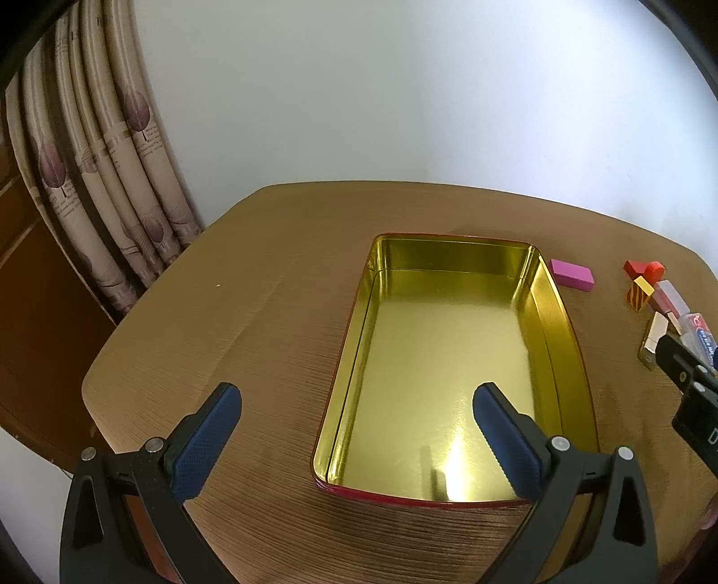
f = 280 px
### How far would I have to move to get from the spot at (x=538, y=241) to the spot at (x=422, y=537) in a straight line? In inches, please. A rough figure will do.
It comes to 14 in.

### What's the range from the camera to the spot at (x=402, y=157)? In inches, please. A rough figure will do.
19 in or so.

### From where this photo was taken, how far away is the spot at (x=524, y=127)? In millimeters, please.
340 mm, roughly.

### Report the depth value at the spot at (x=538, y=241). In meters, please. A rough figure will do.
0.31 m or so.

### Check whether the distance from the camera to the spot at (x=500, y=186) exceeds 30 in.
no

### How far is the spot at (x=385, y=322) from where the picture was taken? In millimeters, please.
It's 254 mm away.

